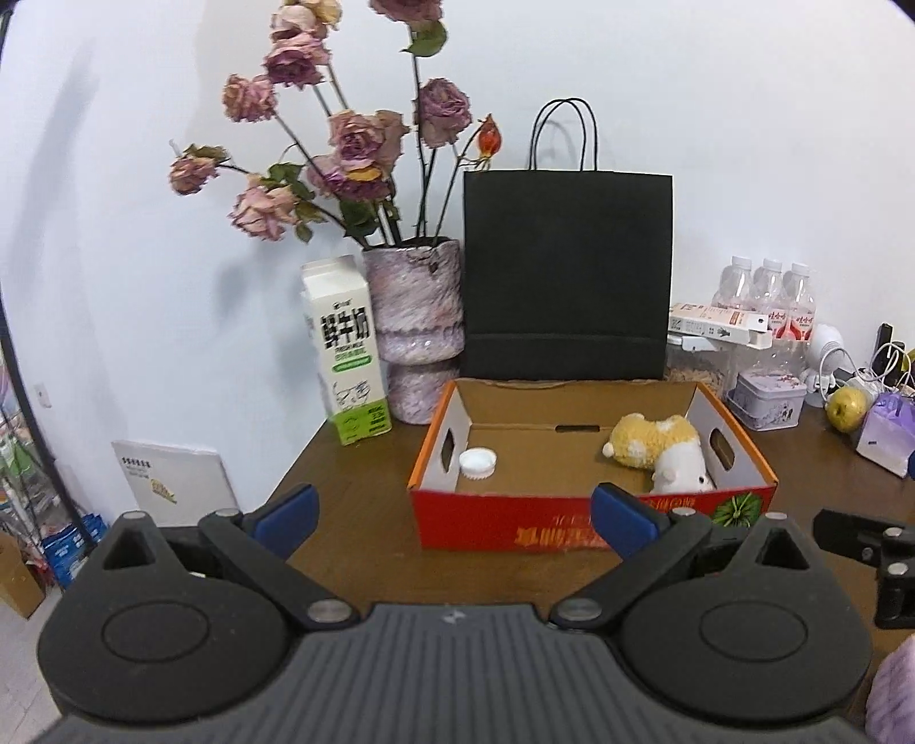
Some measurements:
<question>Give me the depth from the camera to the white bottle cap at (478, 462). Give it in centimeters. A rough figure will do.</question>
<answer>about 47 cm</answer>
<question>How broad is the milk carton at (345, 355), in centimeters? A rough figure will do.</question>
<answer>about 8 cm</answer>
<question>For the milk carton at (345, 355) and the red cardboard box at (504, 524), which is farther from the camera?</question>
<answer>the milk carton</answer>
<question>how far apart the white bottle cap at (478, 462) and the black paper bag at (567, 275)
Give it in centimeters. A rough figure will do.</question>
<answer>about 24 cm</answer>
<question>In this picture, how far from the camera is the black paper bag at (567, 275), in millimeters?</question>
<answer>about 485 mm</answer>
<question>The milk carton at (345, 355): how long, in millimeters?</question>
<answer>about 236 mm</answer>
